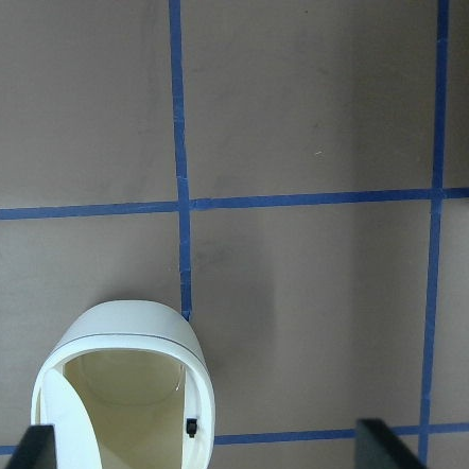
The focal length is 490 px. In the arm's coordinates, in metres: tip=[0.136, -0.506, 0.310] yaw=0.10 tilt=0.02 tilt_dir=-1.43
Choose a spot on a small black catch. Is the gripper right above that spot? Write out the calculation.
Small black catch: at (190, 428)
Where the gripper would land: (179, 279)
Offset right in the image ≈ 0.003 m
Offset up in the image ≈ -0.086 m
Image right, in the arm's axes = (cos(yaw), sin(yaw)) = (cos(0.10), sin(0.10)) = (0.995, 0.100)
Image up, in the arm's axes = (-sin(yaw), cos(yaw)) = (-0.100, 0.995)
Move = offset right · image right + offset up · image up = 0.003 · (0.995, 0.100) + (-0.086) · (-0.100, 0.995) = (0.012, -0.085) m
New position = tip + move = (0.136, -0.506) + (0.012, -0.085) = (0.148, -0.591) m
Distance to move = √(0.012² + (-0.085)²) = 0.086 m
Lined up (within 0.02 m)? 0.086 ≥ 0.02, so no
